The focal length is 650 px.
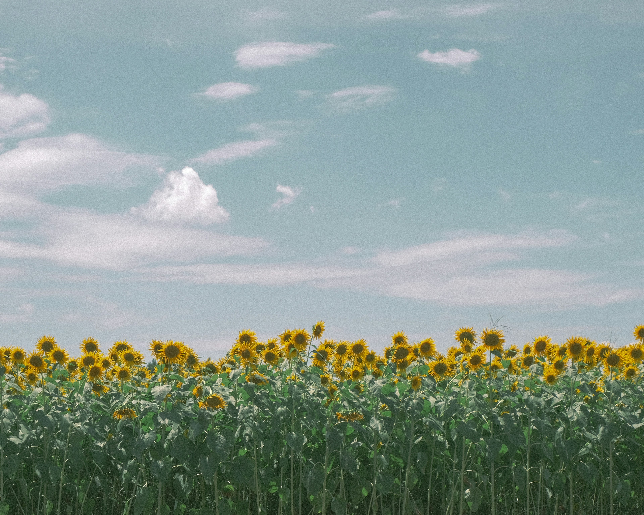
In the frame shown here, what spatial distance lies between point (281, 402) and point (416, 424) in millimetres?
1441

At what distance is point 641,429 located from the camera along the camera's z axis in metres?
7.05

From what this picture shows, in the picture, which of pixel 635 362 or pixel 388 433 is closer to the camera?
pixel 388 433

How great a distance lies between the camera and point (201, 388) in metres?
5.95

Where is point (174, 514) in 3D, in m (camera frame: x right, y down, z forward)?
(-1.39, 2.42, 6.11)

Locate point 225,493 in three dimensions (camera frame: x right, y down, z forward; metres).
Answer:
(-0.95, 2.33, 6.41)

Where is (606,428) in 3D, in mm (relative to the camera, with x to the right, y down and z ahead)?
(2738, 1649, 6234)

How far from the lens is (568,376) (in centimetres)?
752

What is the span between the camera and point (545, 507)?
7336 mm

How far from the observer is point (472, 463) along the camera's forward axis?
650cm

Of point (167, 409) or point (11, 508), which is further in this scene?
point (11, 508)

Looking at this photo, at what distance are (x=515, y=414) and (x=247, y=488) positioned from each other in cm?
283

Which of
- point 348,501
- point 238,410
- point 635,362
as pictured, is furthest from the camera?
point 635,362

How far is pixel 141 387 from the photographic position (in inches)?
282

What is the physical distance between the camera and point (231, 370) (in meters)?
6.93

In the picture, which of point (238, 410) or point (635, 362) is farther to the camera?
point (635, 362)

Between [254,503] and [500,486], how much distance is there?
2.53 m

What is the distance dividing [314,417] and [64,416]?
7.42ft

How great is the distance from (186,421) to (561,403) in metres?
3.97

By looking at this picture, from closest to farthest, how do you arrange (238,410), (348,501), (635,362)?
(238,410) → (348,501) → (635,362)

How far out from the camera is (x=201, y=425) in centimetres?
546

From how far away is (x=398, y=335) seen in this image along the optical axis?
26.7 feet

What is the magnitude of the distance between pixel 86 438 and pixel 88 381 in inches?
23.8
